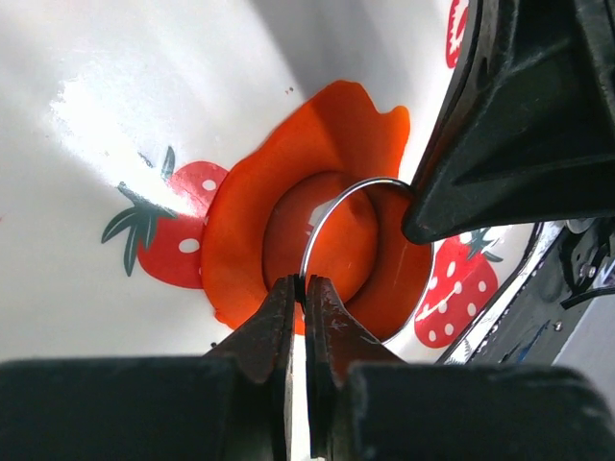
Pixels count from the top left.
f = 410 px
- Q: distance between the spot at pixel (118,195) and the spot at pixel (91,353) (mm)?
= 55
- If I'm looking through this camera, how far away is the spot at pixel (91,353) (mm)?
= 139
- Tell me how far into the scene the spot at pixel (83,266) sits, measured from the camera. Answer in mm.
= 131
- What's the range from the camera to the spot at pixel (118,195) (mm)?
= 132
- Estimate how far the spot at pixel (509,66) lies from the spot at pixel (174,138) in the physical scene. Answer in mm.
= 102
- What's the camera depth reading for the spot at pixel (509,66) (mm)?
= 103
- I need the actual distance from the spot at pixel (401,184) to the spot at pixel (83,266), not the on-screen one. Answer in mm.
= 115
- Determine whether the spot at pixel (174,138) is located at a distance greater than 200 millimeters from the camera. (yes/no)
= No
